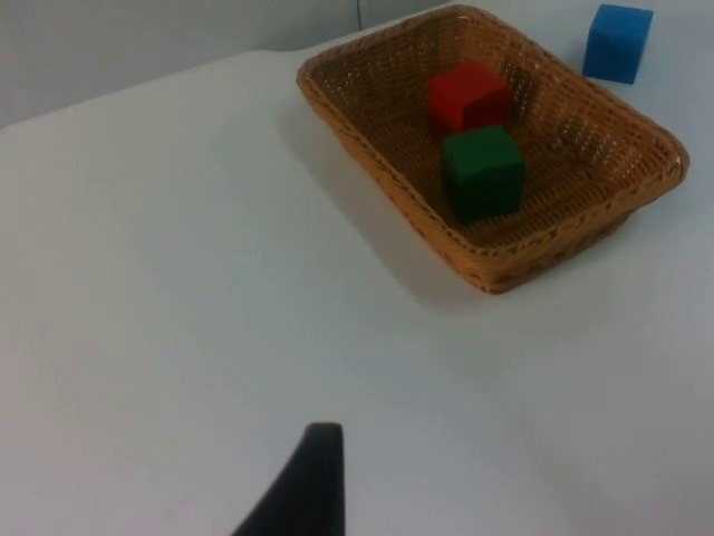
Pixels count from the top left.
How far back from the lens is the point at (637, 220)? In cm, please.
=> 53.6 centimeters
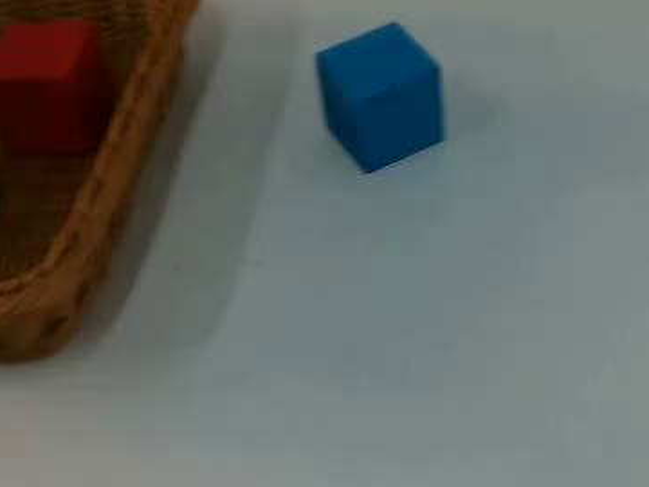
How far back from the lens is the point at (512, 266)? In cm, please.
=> 52.5 centimeters
